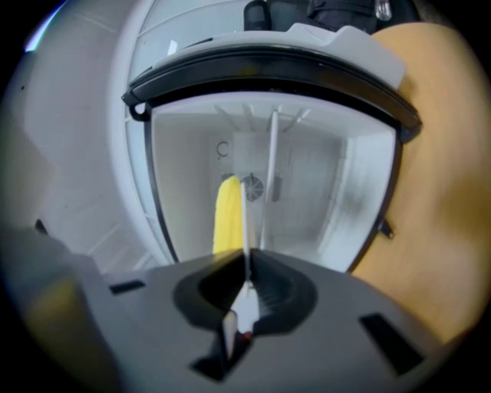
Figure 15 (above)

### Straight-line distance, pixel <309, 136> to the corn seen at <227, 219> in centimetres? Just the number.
30.7

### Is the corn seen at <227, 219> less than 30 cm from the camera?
yep

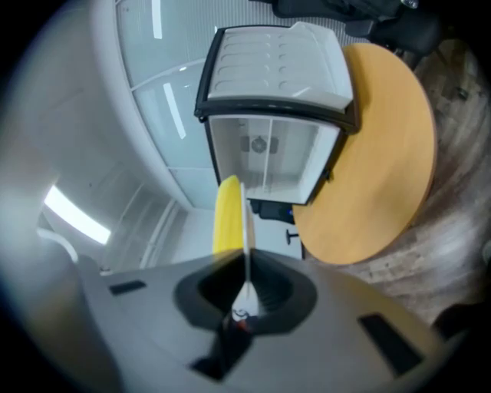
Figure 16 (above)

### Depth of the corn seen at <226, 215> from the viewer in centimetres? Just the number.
13.6

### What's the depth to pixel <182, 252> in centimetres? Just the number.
188.7

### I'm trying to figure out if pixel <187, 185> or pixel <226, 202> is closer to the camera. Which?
pixel <226, 202>

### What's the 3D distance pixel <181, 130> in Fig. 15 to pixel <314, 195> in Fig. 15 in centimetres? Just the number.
39.8

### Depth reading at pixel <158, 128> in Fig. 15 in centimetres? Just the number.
14.5

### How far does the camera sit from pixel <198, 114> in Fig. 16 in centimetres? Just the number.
26.9

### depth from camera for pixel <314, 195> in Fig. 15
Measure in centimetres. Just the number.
34.2

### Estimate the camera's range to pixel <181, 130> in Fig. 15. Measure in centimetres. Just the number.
19.1

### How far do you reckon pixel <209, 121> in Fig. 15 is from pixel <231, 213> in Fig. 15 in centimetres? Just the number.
17.8

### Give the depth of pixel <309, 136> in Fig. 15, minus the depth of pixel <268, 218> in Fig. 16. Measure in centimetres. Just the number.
-128.3

